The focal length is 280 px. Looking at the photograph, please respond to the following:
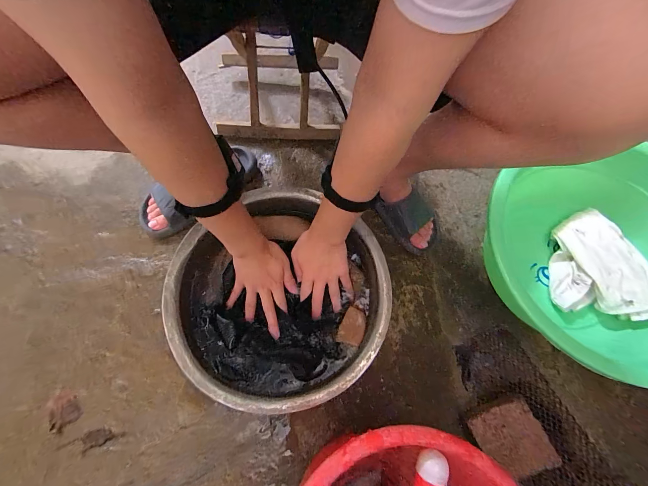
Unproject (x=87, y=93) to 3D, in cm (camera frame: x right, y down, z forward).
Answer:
(-18.4, -11.6, 21.7)

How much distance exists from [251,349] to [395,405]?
0.992 feet

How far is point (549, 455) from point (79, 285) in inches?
37.86

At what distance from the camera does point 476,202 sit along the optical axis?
68.9cm

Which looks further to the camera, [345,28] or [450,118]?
[345,28]

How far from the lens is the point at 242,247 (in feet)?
1.395

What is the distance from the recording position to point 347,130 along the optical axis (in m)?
0.307

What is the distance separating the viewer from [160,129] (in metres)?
0.250

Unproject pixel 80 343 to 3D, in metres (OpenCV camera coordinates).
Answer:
(-0.474, 0.195, 0.546)

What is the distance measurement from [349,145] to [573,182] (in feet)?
2.175

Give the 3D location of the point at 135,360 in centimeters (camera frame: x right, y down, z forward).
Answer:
(-36.2, 22.6, 53.7)

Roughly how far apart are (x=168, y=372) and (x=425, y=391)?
507mm

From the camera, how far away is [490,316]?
0.637 meters

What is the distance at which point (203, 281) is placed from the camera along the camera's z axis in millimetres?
506

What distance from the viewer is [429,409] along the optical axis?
0.558 metres

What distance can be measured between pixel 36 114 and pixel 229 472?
588 mm

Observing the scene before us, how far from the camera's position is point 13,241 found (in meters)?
0.624

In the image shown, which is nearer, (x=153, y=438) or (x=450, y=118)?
(x=450, y=118)

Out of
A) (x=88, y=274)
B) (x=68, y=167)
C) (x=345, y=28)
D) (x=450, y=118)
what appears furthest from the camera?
(x=68, y=167)

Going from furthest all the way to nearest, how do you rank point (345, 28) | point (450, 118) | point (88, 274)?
point (88, 274)
point (345, 28)
point (450, 118)

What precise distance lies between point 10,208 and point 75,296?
0.973 ft

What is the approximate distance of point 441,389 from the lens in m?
0.581

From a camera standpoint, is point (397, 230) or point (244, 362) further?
point (397, 230)
